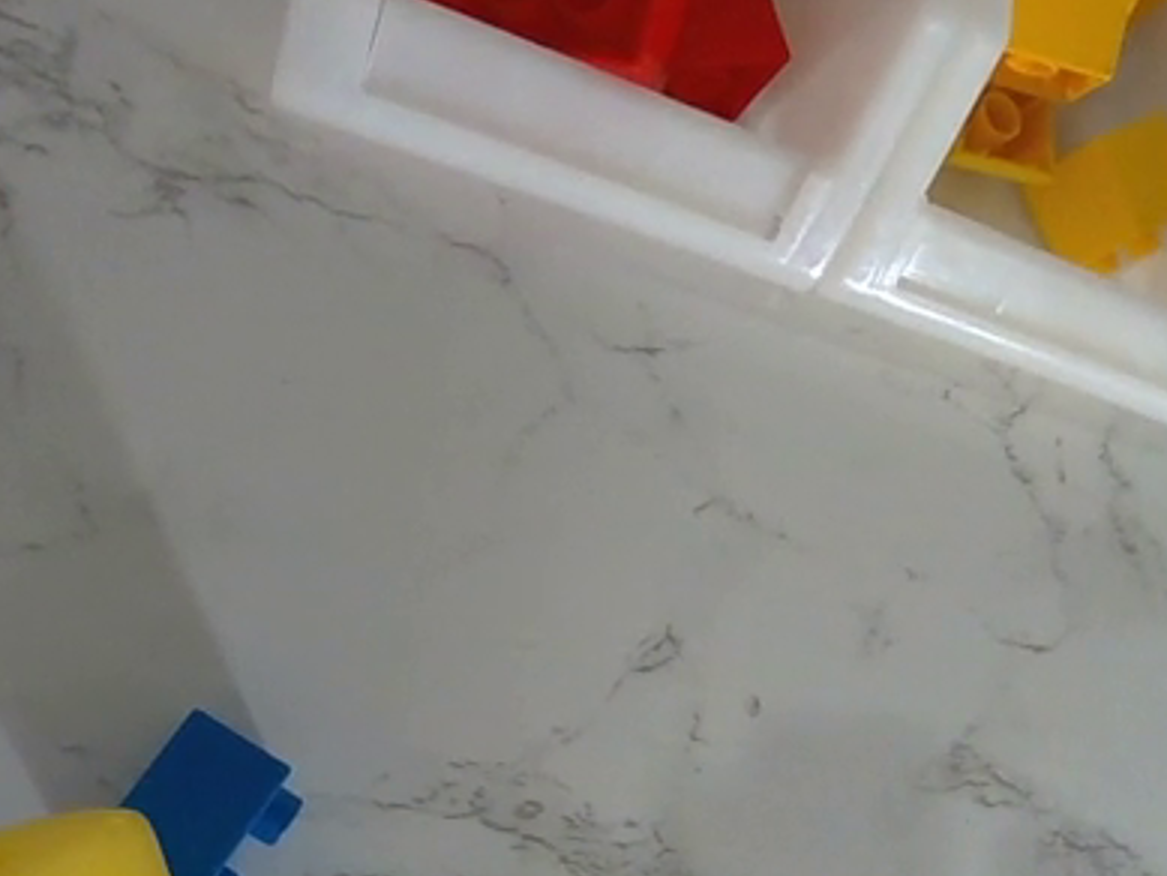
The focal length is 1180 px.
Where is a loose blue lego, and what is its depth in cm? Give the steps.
Position in the image: (214, 811)
Opposite edges: (141, 777), (240, 845)
Size in the image = √((240 - 141)² + (845 - 777)²) = 120 px
Actual size ≈ 1.9 cm
Distance from the camera = focal length × actual size / size in the image = 1180 × 1.9 / 120 = 18.7 cm
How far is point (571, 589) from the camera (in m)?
0.259
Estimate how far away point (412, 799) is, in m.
0.236
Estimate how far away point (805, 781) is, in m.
0.276
